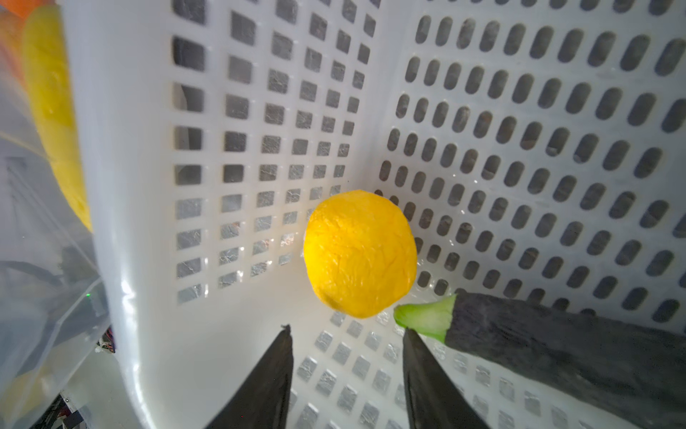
A gripper closing on the round yellow toy fruit near [360, 251] needs an opening of about 4.8 cm.
Measured from the camera, the round yellow toy fruit near [360, 251] is 9.7 cm away.
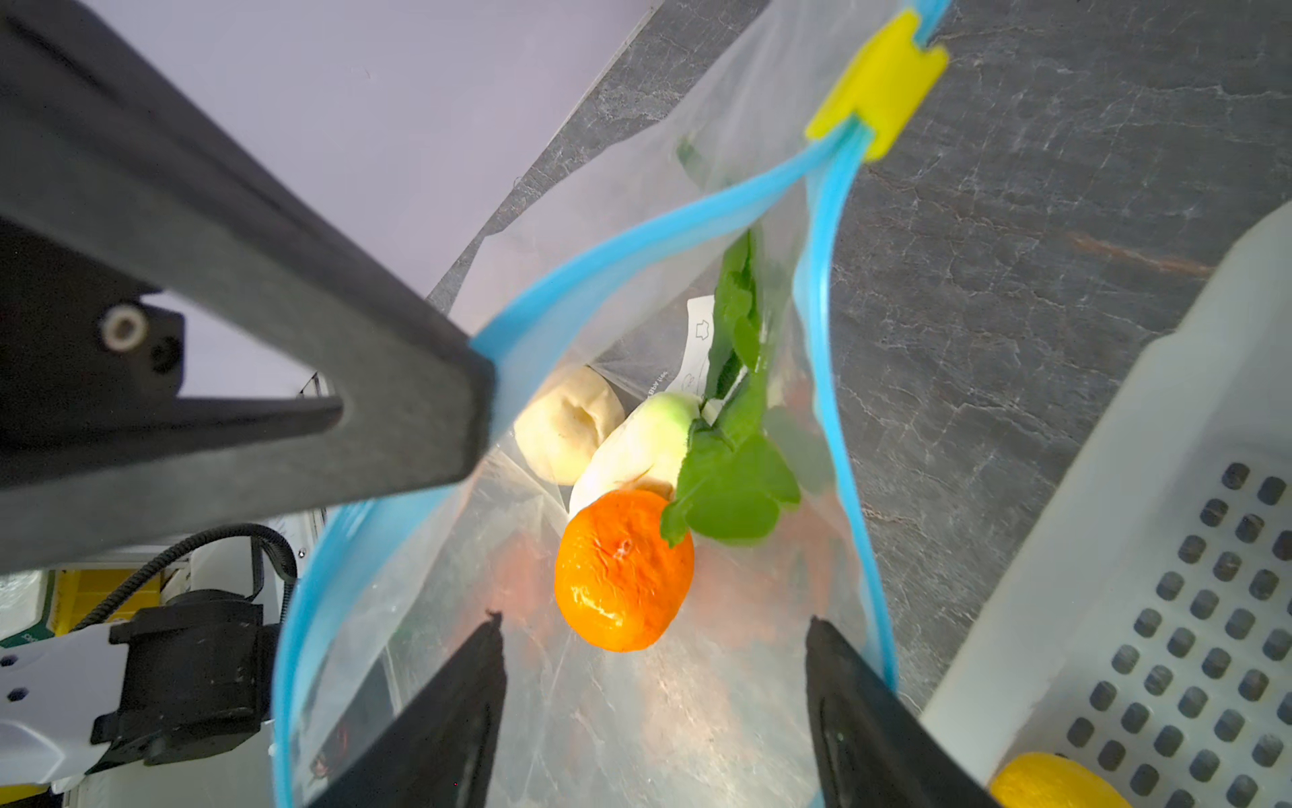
A gripper closing on the orange round toy needs an opening of about 5.6 cm.
Measured from the camera, the yellow round fruit is 15.5 cm away.
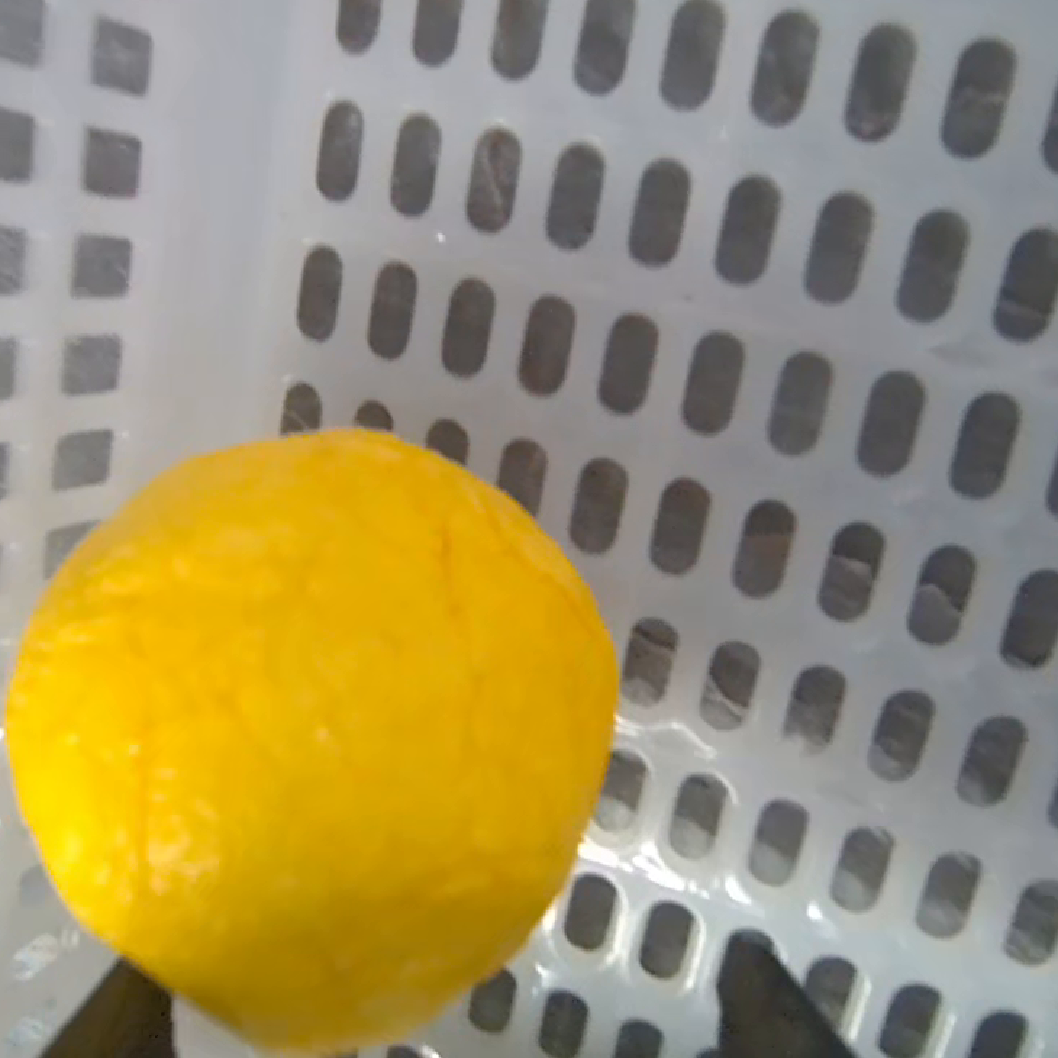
Measured from the camera, the round yellow toy fruit is 8.0 cm away.
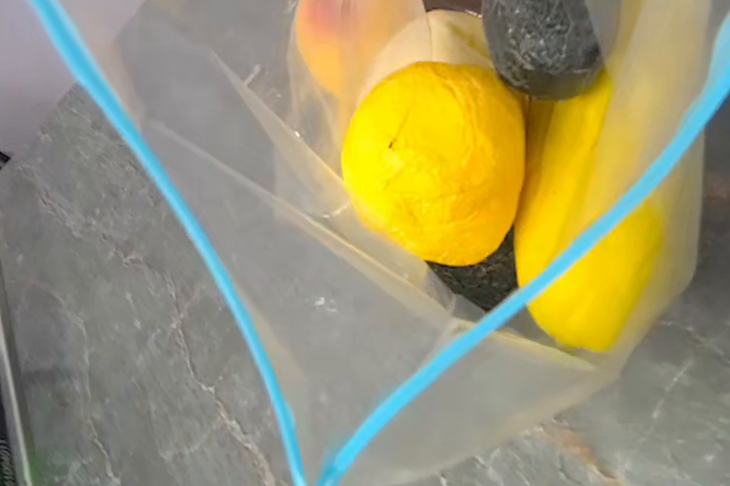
Measured from the camera, the food near [434, 154] is 18.0 cm away.
